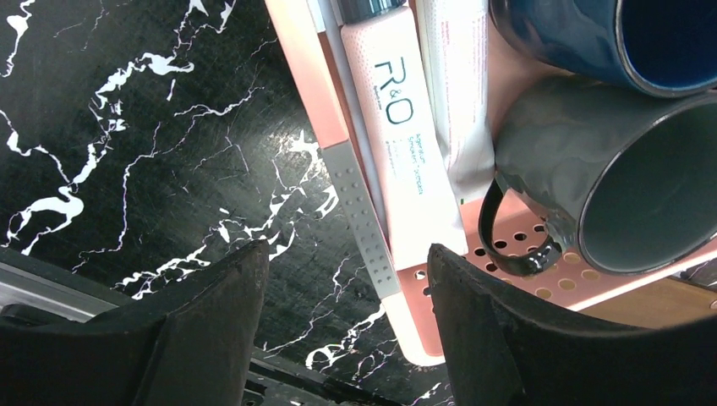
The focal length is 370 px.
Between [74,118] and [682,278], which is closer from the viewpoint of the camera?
[74,118]

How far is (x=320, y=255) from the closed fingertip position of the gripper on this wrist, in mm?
108

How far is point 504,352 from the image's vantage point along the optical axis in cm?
7.5

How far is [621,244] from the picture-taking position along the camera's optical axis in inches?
7.67

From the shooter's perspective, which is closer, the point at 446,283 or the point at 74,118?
the point at 446,283

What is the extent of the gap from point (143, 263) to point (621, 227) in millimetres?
286

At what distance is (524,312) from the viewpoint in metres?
0.08

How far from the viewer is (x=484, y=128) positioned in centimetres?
20.5

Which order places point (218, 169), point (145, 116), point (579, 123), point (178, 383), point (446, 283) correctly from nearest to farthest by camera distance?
point (178, 383), point (446, 283), point (579, 123), point (145, 116), point (218, 169)

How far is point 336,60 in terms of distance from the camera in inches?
6.40

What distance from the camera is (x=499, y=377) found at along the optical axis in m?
0.08

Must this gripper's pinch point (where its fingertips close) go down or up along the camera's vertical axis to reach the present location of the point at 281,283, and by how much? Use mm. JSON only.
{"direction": "down", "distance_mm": 37}

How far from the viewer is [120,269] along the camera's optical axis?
22.9cm

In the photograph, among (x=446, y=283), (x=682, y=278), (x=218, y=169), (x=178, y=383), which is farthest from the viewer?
(x=682, y=278)

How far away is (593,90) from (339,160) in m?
0.13

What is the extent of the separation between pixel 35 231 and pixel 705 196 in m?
0.36

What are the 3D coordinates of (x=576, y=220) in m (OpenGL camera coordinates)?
(0.098, -0.006, -0.159)

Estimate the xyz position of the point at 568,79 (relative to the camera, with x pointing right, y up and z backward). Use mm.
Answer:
(117, 69, -195)

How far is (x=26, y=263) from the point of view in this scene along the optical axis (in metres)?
0.21

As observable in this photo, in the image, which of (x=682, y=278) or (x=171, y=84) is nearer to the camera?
(x=171, y=84)

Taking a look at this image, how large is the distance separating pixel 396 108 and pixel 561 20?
0.237ft

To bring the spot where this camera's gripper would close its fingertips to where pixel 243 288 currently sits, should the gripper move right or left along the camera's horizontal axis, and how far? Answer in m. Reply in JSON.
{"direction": "left", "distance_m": 0.032}

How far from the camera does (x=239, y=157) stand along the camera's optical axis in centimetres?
20.7

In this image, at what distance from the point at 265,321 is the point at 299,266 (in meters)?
0.06

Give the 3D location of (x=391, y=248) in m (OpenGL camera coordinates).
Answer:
(0.025, -0.026, -0.228)

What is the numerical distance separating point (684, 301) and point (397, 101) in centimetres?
35.1

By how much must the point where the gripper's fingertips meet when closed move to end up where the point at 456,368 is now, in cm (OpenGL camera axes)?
(3.3, -3.1, 4.1)
